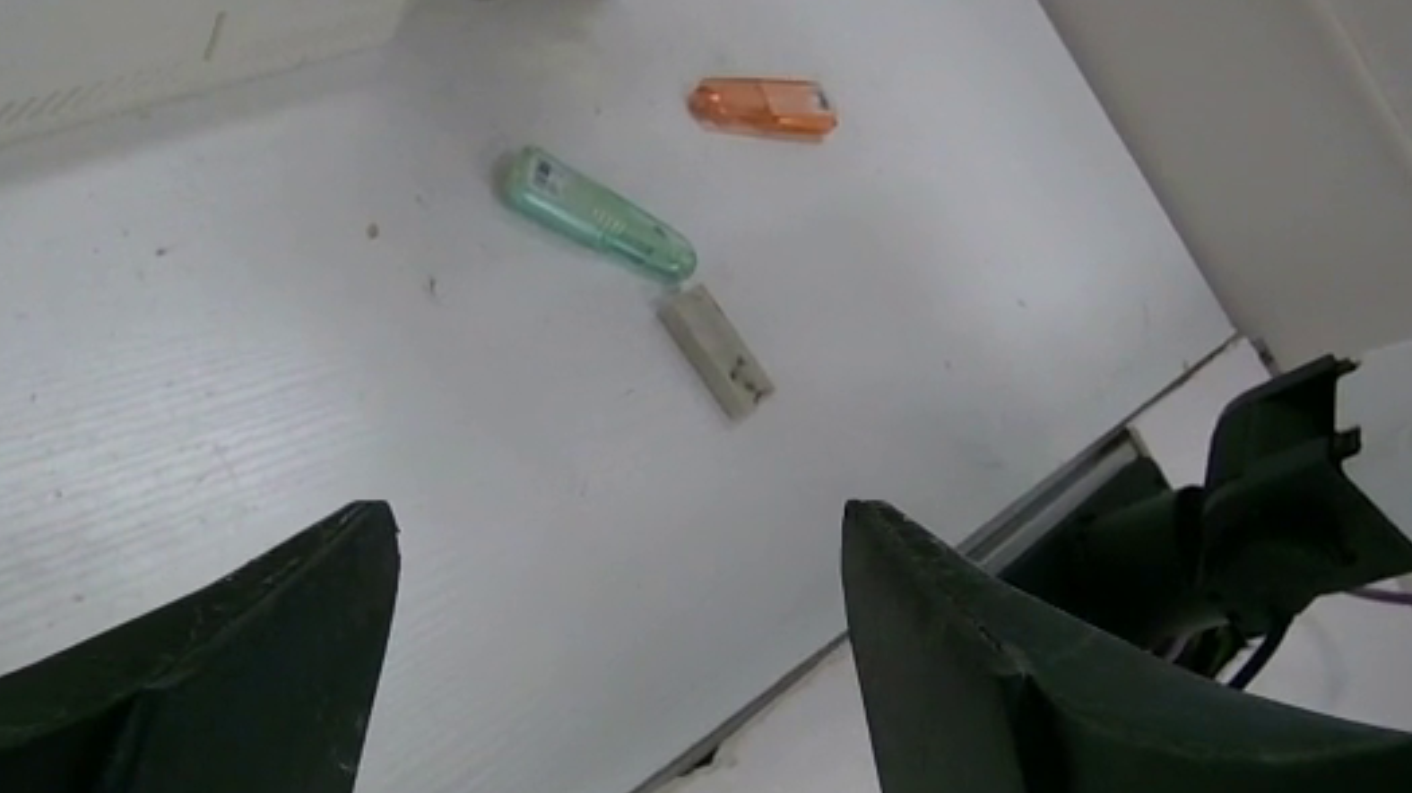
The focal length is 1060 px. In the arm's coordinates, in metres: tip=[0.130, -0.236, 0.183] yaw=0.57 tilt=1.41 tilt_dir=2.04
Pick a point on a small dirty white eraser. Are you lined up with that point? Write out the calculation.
Small dirty white eraser: at (695, 323)
Spot straight below the gripper: (279, 732)
Error right in the picture: about 0.132 m
Error up in the picture: about 0.169 m
Picture right, in the arm's axes = (cos(yaw), sin(yaw)) = (cos(0.57), sin(0.57)) = (0.842, 0.540)
Picture up, in the arm's axes = (-sin(yaw), cos(yaw)) = (-0.540, 0.842)
Move = error right * picture right + error up * picture up = 0.132 * (0.842, 0.540) + 0.169 * (-0.540, 0.842) = (0.020, 0.214) m
New position = tip + move = (0.130, -0.236) + (0.020, 0.214) = (0.150, -0.022) m
Distance to move = sqrt(0.020^2 + 0.214^2) = 0.215 m
Lined up (within 0.02 m)? 0.215 >= 0.02, so no
